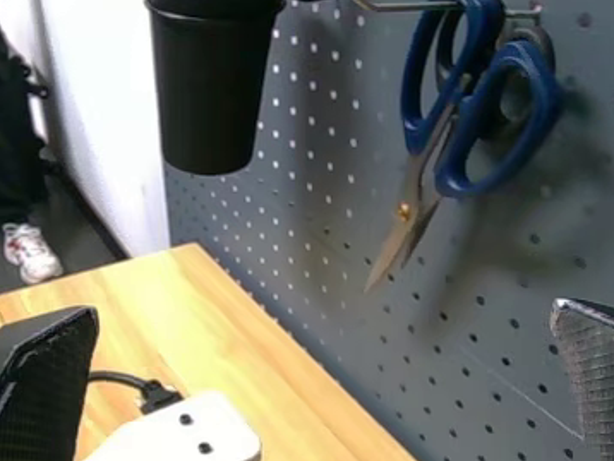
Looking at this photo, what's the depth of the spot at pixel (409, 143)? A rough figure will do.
Roughly 0.33 meters

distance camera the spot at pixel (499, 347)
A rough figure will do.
Roughly 0.38 meters

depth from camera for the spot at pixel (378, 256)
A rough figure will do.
Roughly 0.44 meters

